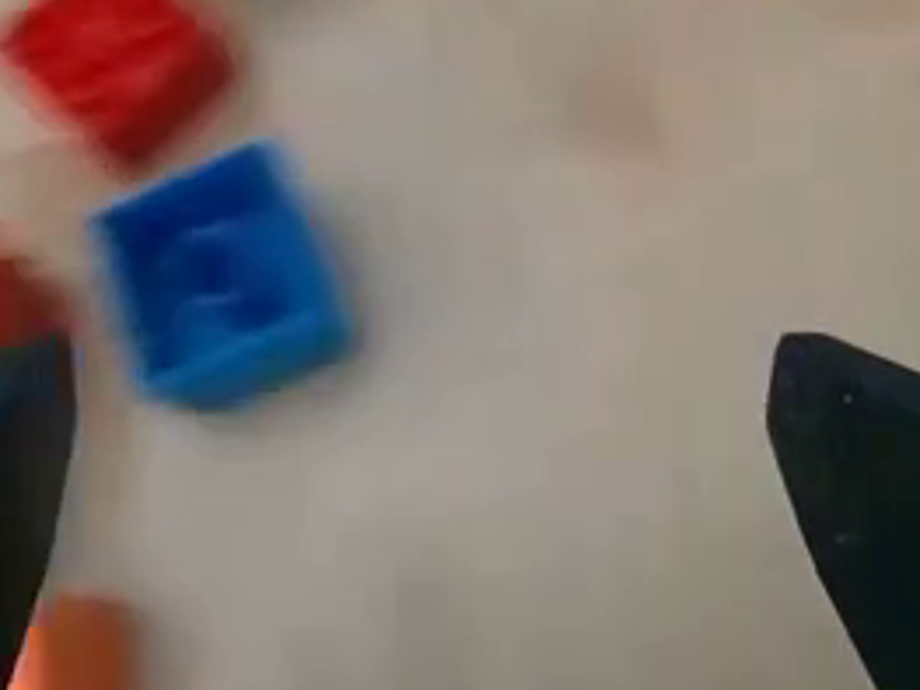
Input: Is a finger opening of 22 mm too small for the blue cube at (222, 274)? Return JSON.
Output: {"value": true}
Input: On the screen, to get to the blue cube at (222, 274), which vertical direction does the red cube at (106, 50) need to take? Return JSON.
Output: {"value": "down"}
